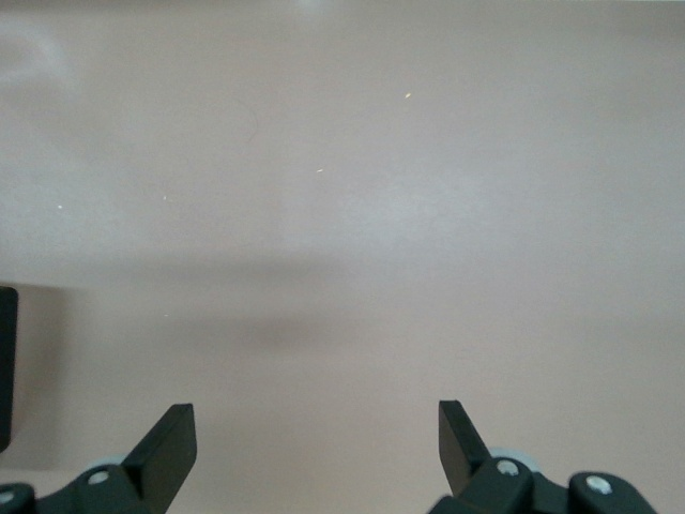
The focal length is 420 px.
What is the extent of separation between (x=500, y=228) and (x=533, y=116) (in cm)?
15.1

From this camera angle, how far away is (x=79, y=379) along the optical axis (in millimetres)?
550

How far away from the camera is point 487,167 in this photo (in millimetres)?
536

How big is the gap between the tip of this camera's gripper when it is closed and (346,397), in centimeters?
40.7

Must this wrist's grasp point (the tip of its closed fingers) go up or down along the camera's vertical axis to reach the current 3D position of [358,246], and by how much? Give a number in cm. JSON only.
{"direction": "up", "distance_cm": 7.5}

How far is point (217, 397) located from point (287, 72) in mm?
436

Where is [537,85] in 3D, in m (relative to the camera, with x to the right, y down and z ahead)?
(0.248, -0.224, 0.530)

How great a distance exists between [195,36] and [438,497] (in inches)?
27.03

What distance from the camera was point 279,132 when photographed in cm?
53.4

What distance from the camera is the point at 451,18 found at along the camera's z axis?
52.6 cm

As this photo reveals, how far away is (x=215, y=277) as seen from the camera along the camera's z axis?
1.783 ft

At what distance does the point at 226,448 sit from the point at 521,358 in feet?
1.35

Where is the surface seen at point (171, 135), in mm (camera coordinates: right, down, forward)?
(-225, -160, 535)

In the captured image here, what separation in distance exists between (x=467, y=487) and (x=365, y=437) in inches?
19.21

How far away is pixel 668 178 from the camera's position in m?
0.54

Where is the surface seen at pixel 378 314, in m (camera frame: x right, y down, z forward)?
(0.043, 0.073, 0.545)

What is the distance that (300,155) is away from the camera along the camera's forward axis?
0.54m

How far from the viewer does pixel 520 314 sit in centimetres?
54.5

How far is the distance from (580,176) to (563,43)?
171mm

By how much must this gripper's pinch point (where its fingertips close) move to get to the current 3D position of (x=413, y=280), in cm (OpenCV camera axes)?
(10.0, -3.2, 37.9)

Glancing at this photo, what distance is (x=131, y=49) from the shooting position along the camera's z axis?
53.0 cm

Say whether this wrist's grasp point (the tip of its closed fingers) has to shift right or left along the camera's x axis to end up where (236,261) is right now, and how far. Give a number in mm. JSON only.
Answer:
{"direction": "left", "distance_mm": 132}
